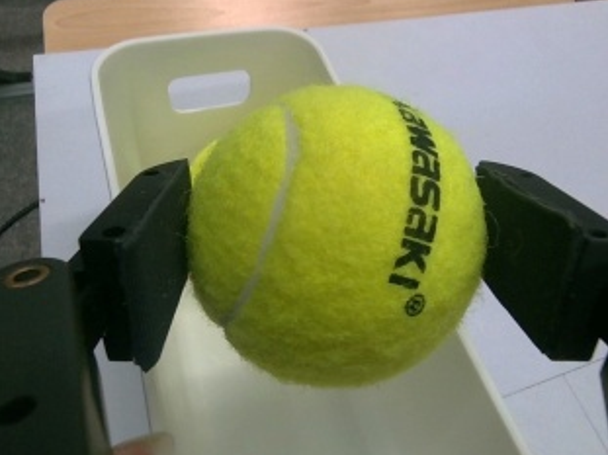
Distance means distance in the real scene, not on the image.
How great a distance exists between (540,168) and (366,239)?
28.7 cm

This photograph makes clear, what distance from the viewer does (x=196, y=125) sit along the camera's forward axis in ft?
0.734

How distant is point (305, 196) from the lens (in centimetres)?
6.5

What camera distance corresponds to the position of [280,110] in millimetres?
75

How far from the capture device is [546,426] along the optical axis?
0.210 meters

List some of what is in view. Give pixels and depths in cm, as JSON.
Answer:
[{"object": "yellow tennis ball", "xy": [335, 231], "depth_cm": 6.4}]

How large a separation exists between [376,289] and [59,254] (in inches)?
8.81

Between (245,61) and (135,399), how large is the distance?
6.82 inches

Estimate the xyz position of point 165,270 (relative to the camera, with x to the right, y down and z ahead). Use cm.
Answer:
(-2.8, 0.9, 8.6)

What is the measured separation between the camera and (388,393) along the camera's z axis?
18.5 centimetres

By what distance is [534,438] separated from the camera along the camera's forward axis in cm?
20.6

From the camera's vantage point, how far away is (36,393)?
0.167 feet

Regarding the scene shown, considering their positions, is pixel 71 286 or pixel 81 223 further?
pixel 81 223

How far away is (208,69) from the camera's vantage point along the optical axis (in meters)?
0.201

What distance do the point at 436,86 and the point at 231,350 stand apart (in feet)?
0.824

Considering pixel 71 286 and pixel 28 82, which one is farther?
pixel 28 82

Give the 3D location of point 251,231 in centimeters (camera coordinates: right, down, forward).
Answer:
(-0.8, 0.1, 6.8)

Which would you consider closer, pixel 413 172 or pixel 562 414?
pixel 413 172
